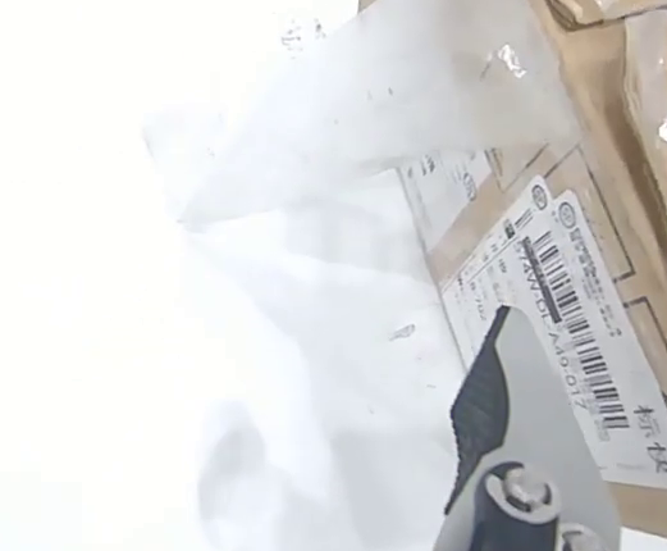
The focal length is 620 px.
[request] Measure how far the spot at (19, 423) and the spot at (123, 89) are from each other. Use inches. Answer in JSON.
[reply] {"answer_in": 7.4}
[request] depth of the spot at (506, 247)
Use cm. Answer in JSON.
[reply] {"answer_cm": 21.8}
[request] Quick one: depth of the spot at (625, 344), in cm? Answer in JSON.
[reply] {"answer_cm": 16.8}
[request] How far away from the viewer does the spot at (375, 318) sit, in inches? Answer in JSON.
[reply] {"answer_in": 12.0}
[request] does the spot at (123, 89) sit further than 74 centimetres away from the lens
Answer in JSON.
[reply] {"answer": false}
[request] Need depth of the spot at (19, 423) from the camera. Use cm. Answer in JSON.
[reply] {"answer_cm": 27.6}
